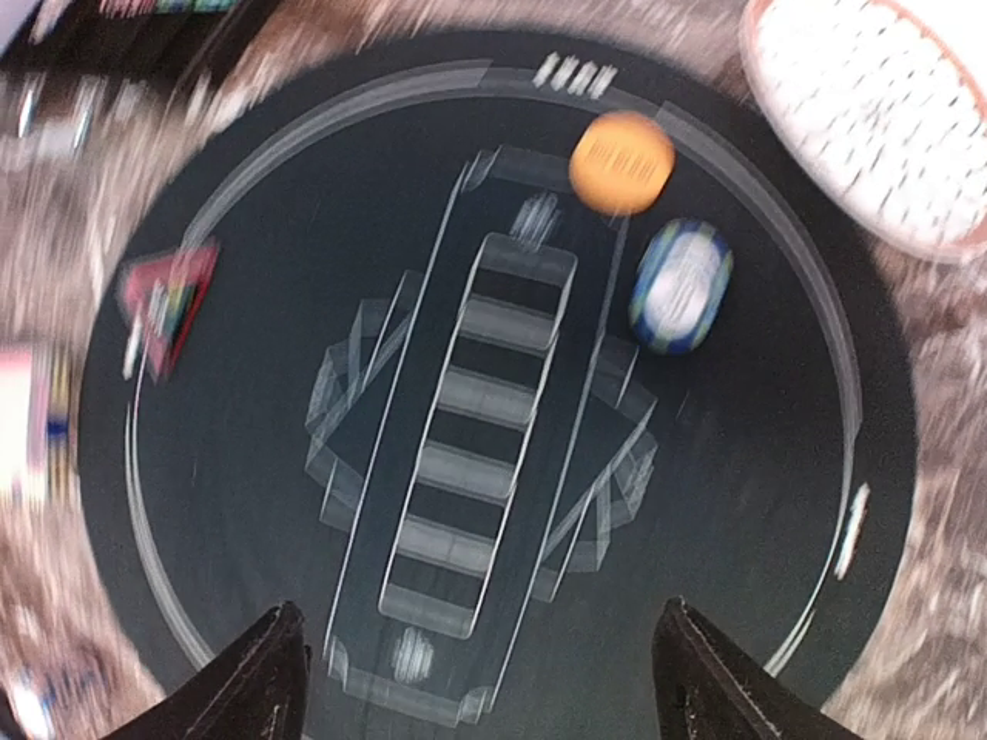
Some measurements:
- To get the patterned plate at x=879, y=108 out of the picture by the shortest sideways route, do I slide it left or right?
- Right
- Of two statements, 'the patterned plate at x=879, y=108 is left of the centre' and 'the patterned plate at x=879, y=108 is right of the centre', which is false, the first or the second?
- The first
